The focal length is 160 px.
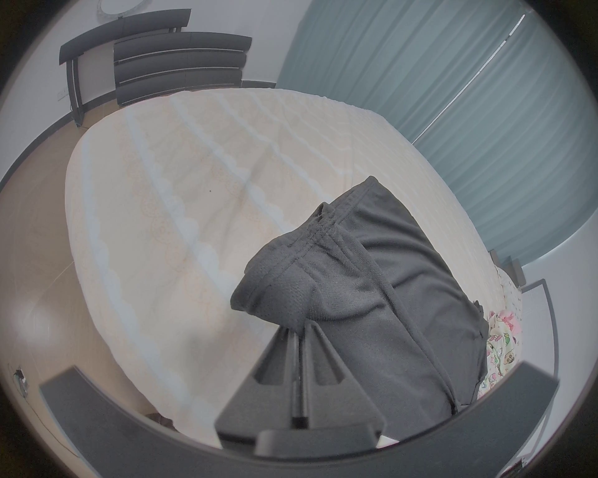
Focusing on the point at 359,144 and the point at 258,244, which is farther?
the point at 359,144

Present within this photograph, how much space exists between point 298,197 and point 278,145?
0.103m

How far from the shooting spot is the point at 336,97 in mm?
1246

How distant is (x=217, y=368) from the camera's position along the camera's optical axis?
3.34 inches

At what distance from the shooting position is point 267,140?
21.5 cm

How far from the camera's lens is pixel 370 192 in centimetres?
22.1

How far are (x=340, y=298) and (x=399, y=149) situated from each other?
0.707 metres

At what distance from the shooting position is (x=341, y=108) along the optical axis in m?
0.496

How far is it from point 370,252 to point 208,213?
6.75 inches

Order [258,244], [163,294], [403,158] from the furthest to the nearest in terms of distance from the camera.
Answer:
[403,158] → [258,244] → [163,294]

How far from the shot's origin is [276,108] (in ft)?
0.933

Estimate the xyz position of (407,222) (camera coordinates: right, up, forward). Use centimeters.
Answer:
(17.9, 2.7, 23.5)

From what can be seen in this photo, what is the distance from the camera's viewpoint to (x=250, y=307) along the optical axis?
0.091 metres

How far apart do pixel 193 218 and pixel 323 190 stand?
0.512ft

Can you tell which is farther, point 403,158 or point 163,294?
point 403,158

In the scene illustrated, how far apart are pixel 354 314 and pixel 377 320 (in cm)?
3.1

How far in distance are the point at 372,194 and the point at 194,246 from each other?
23.1cm

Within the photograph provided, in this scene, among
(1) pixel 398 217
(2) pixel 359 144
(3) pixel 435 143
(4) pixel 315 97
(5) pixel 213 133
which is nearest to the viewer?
(5) pixel 213 133

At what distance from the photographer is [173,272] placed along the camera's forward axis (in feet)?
0.331

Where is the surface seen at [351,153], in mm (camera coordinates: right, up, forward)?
(108, 175, 301)

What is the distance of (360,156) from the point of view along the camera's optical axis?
1.045 feet

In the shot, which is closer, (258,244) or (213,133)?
(258,244)

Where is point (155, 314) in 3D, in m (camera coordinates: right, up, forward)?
(-0.100, -0.053, 0.084)
